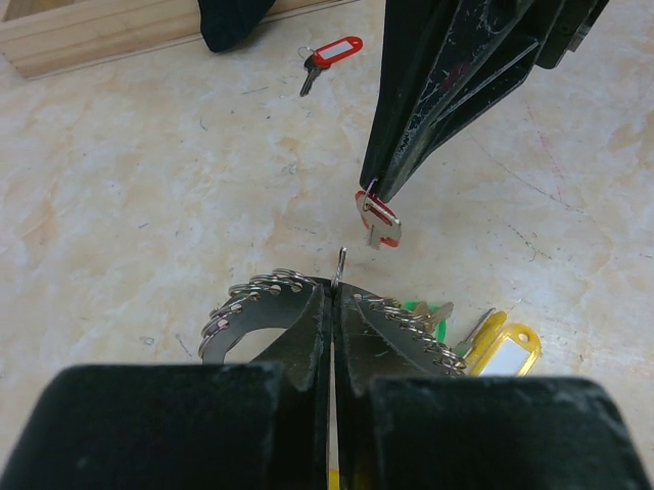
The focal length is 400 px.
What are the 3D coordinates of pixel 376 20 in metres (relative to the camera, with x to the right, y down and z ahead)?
(0.042, -0.214, 0.377)

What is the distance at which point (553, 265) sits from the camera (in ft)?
0.772

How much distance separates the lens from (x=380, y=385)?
0.035 meters

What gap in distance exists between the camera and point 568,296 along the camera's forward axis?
22.6 centimetres

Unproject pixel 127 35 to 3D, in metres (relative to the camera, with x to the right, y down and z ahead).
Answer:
(-0.203, -0.209, 0.391)

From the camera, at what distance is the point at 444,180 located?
276 mm

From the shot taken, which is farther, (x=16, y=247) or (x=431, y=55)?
(x=16, y=247)

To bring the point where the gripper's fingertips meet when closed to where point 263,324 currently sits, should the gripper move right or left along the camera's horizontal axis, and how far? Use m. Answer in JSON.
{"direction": "left", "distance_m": 0.027}

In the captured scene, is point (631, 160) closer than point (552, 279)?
No

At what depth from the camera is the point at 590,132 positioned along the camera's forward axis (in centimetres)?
27.8

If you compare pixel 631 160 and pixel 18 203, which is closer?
pixel 631 160

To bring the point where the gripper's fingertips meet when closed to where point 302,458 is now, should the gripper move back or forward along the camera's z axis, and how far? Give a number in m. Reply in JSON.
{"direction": "back", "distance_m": 0.091}

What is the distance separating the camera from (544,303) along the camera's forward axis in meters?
0.226

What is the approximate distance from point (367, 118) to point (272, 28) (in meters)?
0.168

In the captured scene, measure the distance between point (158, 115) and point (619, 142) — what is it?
14.42 inches

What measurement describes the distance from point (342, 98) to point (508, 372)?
0.241 meters

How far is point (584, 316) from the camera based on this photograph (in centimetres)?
21.9

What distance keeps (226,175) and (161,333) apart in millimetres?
127

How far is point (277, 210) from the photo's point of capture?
0.936 feet

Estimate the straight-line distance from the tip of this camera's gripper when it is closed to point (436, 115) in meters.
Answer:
0.073

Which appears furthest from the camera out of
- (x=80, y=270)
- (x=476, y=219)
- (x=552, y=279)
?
(x=80, y=270)

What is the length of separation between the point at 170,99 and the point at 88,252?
0.160m

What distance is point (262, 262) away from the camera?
0.266 meters

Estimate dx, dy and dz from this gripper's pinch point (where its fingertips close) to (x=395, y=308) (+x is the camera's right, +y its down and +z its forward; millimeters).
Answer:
(24, 6, 9)

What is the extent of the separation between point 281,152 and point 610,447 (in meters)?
0.301

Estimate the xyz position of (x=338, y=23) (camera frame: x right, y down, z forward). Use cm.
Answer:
(0.6, -21.4, 38.3)

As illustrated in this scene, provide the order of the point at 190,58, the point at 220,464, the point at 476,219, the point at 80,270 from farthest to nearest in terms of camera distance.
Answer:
the point at 190,58 → the point at 80,270 → the point at 476,219 → the point at 220,464
